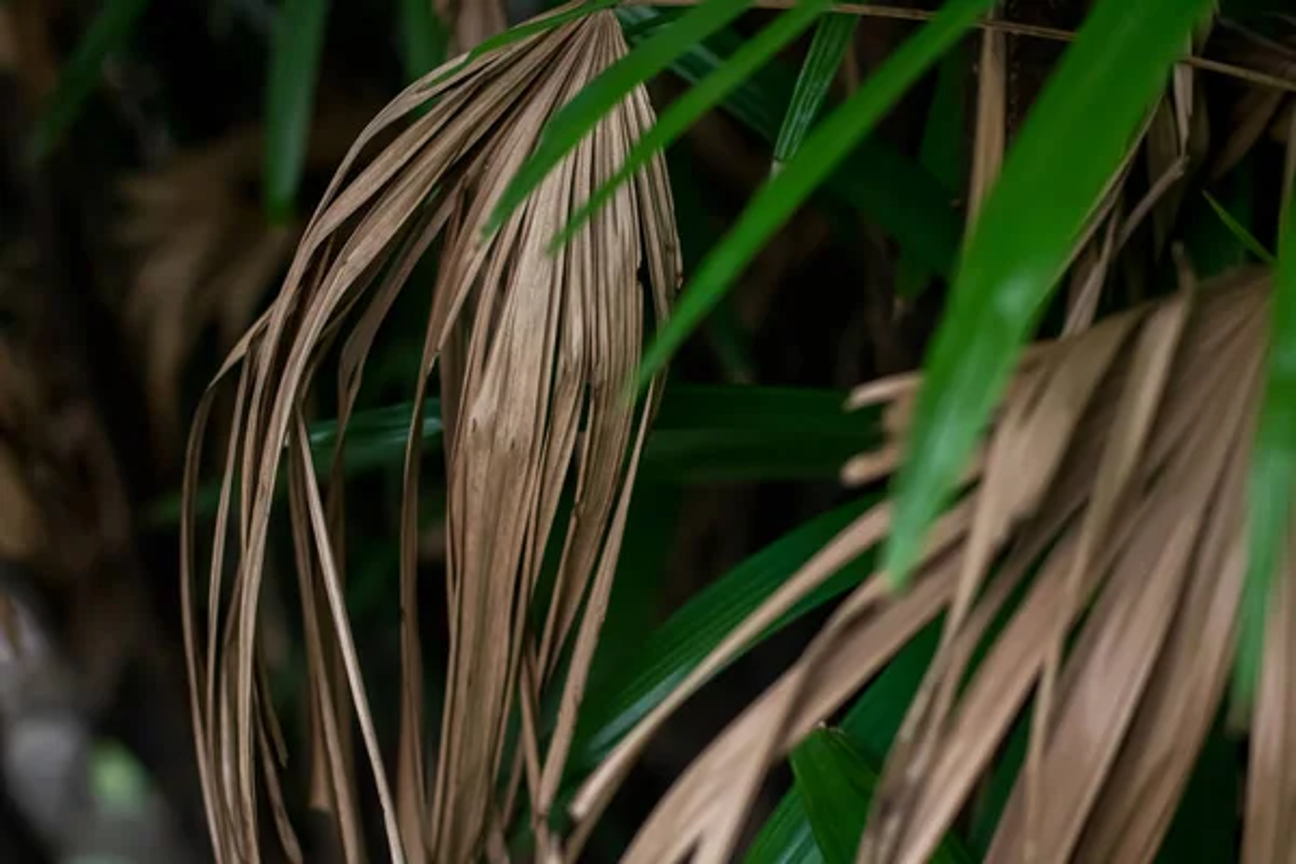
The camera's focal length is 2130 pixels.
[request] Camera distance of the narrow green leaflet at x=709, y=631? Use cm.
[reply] 92.6
